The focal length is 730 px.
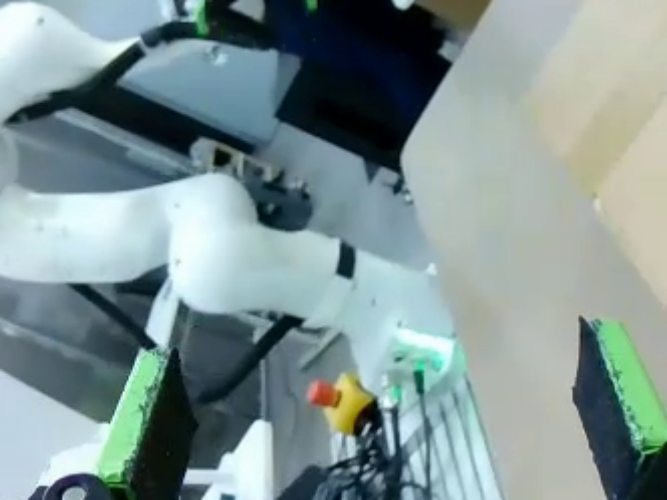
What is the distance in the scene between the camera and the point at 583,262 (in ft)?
1.807

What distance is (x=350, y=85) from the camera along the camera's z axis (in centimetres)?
265.2

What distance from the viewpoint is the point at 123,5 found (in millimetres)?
4921

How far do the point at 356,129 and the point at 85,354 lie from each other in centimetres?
178.2

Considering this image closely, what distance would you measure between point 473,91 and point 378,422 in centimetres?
48.0

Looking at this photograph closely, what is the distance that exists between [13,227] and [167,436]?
735 mm

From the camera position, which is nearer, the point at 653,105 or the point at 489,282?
the point at 653,105

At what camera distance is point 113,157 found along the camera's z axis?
473.0 cm

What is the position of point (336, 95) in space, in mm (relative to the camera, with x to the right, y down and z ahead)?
(10, -571, 2660)

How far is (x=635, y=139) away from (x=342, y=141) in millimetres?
2430

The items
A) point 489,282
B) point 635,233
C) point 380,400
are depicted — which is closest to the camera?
point 635,233

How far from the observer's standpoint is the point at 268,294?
84.3 centimetres

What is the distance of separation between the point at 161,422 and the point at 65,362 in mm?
3500

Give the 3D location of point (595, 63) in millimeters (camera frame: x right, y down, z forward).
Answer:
(169, -118, 437)

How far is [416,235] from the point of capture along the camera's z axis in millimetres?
2855

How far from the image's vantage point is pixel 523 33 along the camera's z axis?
0.779 m

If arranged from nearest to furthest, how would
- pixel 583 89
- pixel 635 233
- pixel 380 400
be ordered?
pixel 635 233 < pixel 583 89 < pixel 380 400

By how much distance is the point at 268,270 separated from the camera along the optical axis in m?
0.837

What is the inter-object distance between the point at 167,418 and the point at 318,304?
74.5cm

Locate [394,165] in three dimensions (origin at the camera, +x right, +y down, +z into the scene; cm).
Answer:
(24.3, -33.3, 287.3)

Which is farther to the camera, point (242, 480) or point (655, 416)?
point (242, 480)

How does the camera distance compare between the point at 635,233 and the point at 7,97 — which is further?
the point at 7,97

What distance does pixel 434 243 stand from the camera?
31.27 inches
